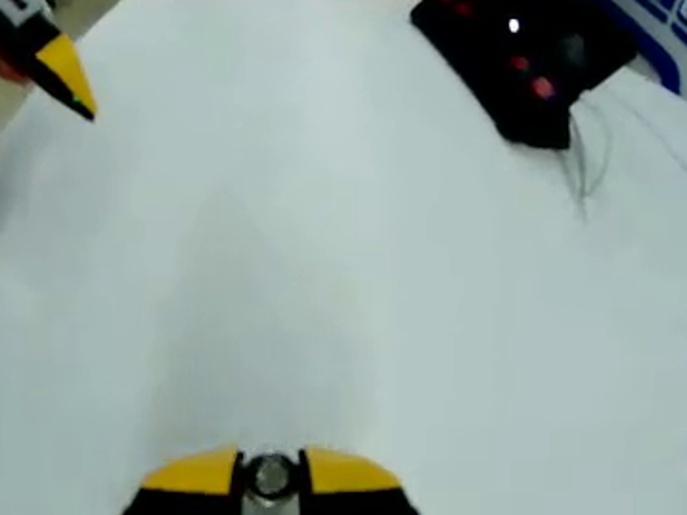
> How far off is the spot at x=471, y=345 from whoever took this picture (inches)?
~7.6 inches
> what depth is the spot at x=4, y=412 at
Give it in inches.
~5.2 inches
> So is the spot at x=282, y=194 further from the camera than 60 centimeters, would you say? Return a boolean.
False
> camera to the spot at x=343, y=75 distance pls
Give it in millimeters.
~308 millimeters
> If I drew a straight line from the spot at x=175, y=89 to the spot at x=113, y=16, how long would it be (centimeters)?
~21.7 centimeters
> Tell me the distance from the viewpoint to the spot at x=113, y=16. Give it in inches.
~13.9 inches
